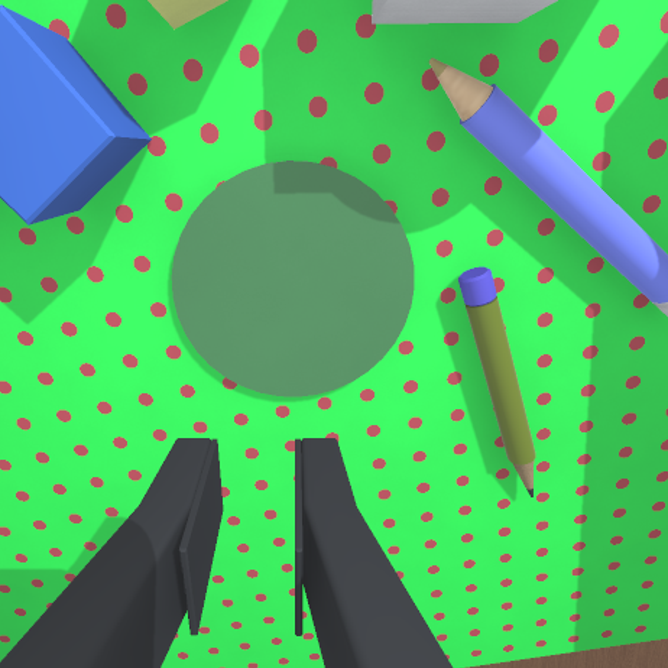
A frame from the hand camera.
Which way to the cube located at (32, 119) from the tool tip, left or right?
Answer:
left
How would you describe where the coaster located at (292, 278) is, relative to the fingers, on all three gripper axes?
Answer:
right 0.009 meters, up 0.034 meters, forward 0.077 meters
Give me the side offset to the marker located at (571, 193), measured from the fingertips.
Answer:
right 0.105 meters
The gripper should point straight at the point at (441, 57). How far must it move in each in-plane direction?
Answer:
right 0.058 meters, up 0.108 meters
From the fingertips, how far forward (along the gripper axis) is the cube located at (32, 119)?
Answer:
0.040 meters
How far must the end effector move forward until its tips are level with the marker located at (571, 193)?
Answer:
0.067 meters
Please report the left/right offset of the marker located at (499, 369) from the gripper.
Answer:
right 0.094 meters
